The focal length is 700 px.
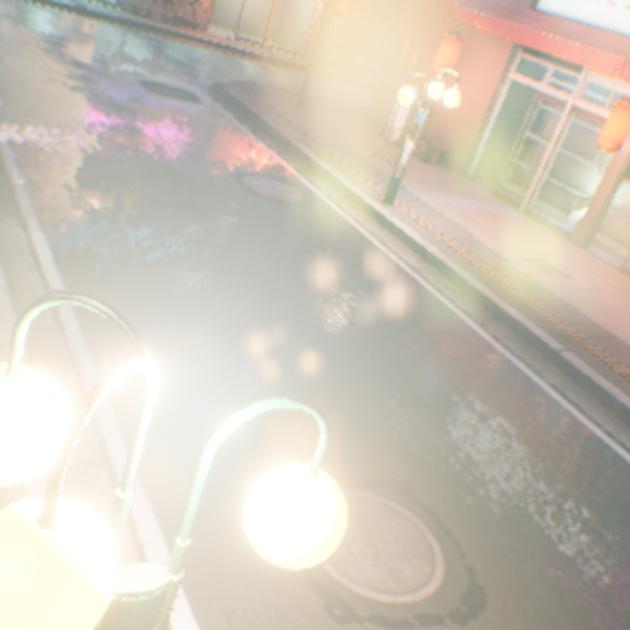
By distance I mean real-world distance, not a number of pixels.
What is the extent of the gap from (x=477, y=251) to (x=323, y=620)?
8.34m

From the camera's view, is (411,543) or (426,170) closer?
(411,543)

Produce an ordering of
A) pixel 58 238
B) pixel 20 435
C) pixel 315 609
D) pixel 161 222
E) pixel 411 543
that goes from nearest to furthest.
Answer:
pixel 20 435 → pixel 315 609 → pixel 411 543 → pixel 58 238 → pixel 161 222

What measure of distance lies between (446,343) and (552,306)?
8.71 feet

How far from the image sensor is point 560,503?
614cm

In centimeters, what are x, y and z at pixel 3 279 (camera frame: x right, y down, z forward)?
(-274, -31, 619)

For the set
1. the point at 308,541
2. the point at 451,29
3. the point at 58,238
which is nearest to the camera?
the point at 308,541

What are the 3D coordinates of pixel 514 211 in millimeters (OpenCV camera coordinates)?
(4324, -2225, 15222)

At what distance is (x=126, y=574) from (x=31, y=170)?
338 inches

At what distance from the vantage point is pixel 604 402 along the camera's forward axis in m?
8.14

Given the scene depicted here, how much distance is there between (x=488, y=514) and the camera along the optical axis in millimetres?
5682

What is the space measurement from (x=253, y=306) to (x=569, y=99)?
9835mm

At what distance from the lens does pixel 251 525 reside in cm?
187

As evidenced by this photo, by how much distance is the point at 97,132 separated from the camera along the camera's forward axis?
11.7 metres

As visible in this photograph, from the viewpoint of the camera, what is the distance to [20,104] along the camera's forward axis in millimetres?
11756

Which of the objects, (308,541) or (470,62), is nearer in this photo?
(308,541)

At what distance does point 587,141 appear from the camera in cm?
1603

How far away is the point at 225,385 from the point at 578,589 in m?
3.25

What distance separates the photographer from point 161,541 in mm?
4396

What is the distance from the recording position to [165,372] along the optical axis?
608 cm

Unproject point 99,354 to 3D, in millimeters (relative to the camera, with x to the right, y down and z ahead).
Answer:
(-1839, 340, 6007)

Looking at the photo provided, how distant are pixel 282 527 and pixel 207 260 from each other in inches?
270
